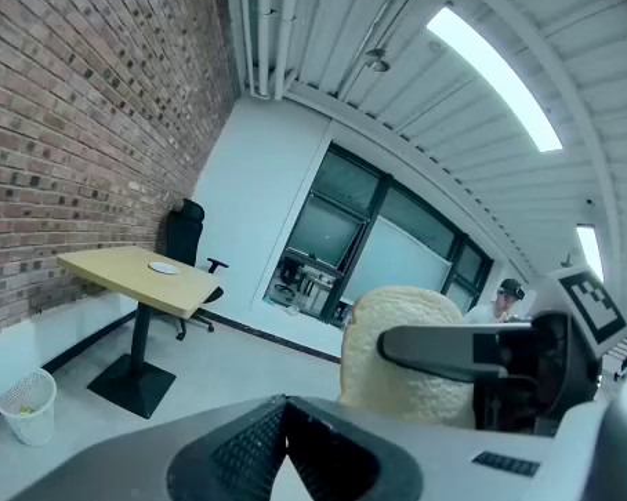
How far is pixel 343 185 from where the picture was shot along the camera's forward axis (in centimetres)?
301.2

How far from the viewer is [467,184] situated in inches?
111.27

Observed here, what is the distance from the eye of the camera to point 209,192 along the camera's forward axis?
2139mm

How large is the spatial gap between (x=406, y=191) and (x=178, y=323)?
3.58 meters

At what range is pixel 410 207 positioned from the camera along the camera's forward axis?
327.5 centimetres

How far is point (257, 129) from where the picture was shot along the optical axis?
2.26 meters

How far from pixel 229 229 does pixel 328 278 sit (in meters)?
1.43

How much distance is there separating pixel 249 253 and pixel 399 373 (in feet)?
7.48

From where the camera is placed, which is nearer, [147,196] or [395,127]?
[147,196]

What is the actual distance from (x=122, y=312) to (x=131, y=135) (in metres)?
1.33

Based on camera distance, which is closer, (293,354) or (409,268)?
(293,354)

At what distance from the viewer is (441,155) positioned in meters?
2.57

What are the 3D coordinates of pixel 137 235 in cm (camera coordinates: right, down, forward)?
(-132.7, -17.2, 128.2)

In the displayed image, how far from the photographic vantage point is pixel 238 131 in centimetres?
220.7

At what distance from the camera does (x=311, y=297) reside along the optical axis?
277.4cm

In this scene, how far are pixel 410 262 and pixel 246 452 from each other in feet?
11.67

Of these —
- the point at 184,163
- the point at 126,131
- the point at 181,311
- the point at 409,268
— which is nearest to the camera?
the point at 181,311

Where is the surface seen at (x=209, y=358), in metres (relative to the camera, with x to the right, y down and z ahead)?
(-0.878, 0.897, 1.462)

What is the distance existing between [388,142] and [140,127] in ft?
8.65

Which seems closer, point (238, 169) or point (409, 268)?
point (238, 169)

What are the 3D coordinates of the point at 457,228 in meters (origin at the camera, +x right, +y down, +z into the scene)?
(2.643, -0.481, 3.560)

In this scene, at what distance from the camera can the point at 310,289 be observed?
9.084 feet

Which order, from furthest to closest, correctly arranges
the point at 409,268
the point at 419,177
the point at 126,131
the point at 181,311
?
the point at 409,268
the point at 419,177
the point at 126,131
the point at 181,311
